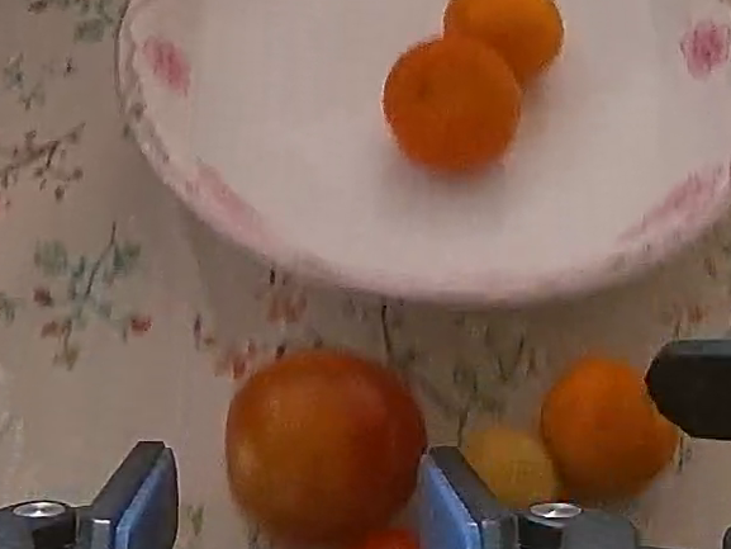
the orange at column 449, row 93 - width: 36 millimeters.
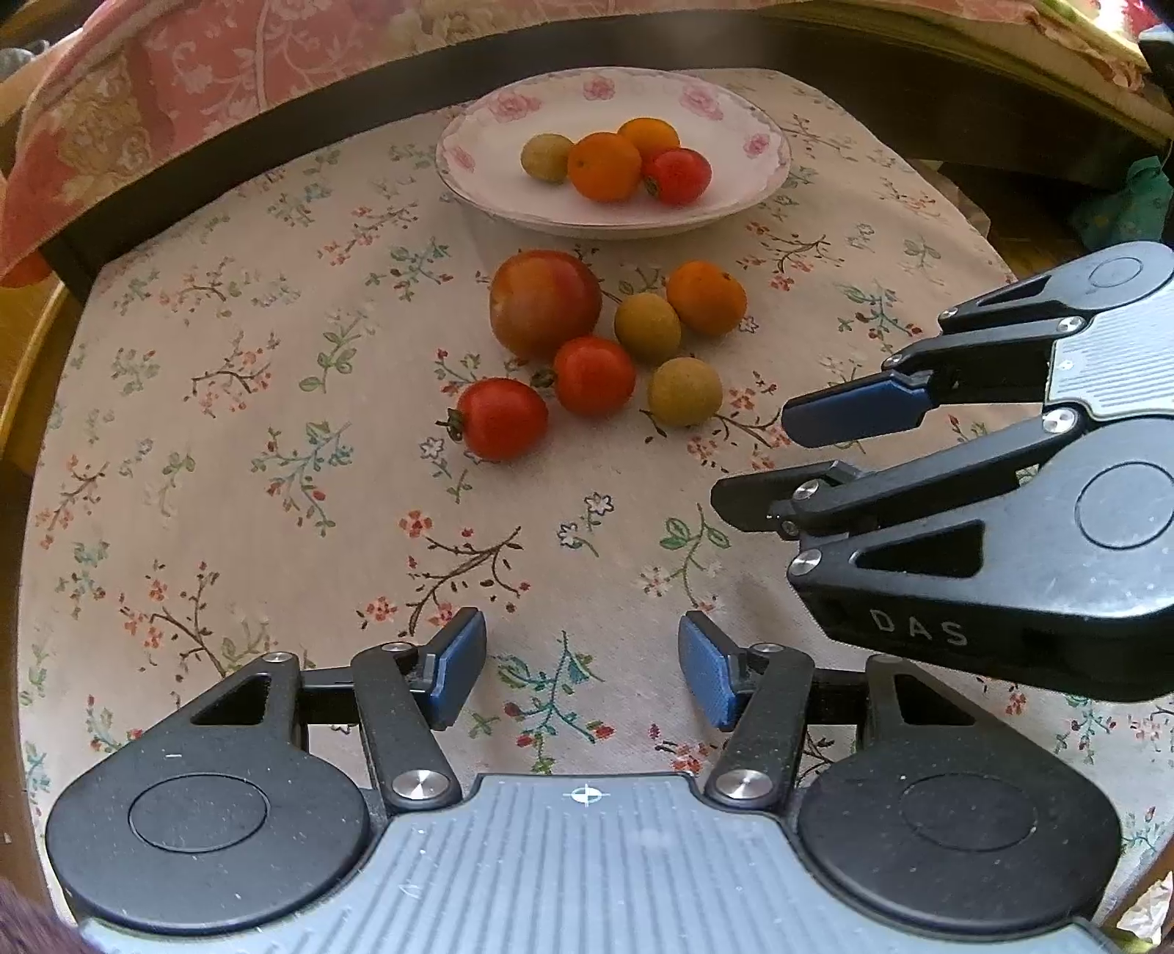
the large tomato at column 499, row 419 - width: 31 millimeters.
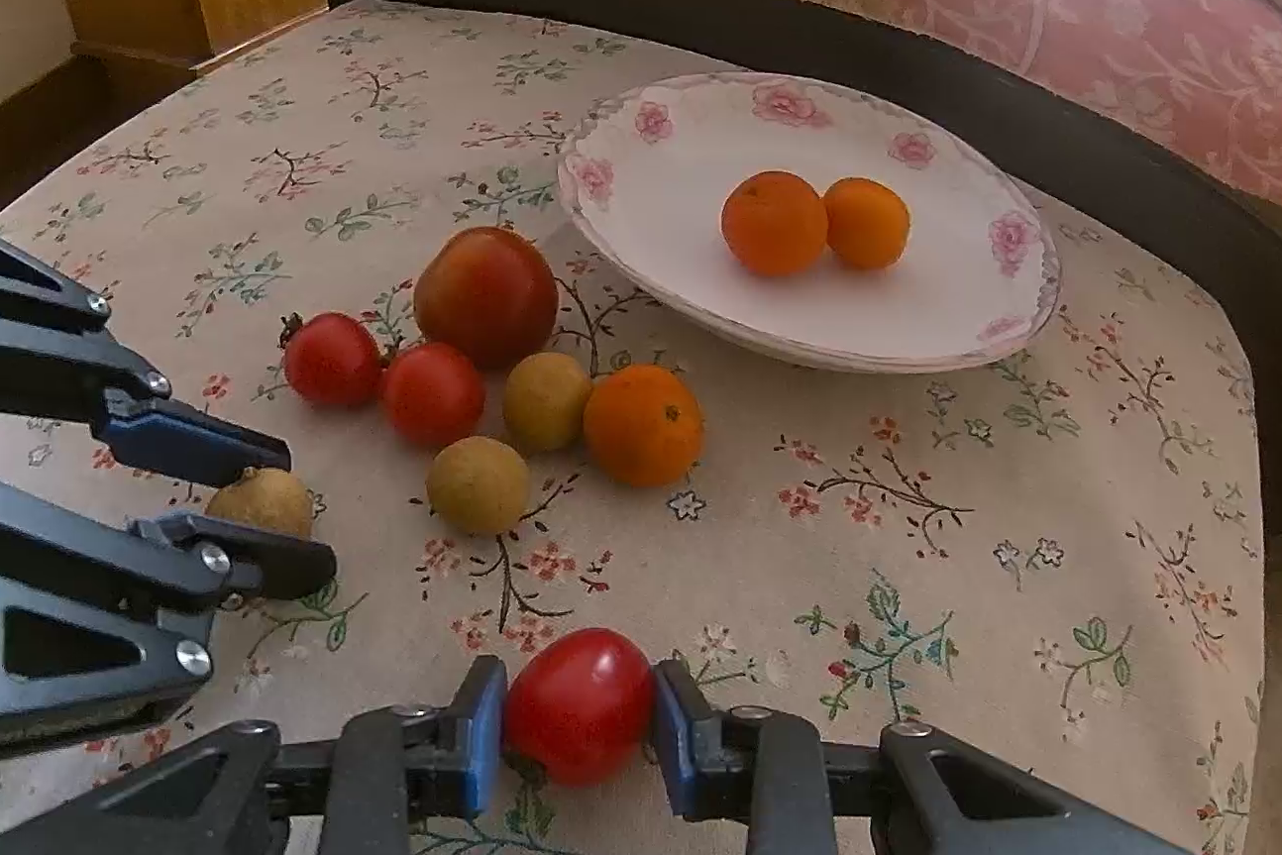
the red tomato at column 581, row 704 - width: 26 millimeters.
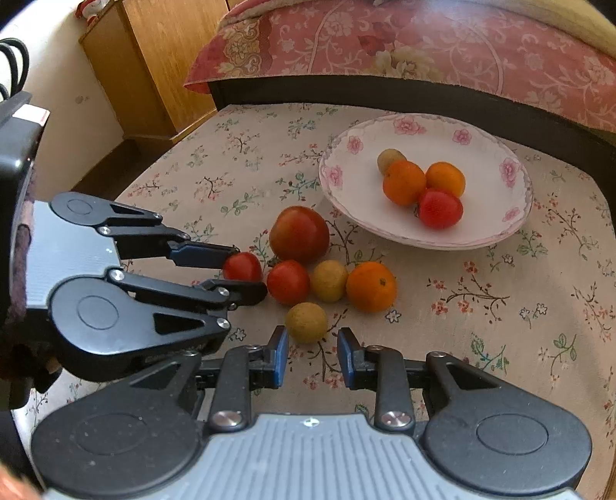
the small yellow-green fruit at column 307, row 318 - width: 26 millimeters.
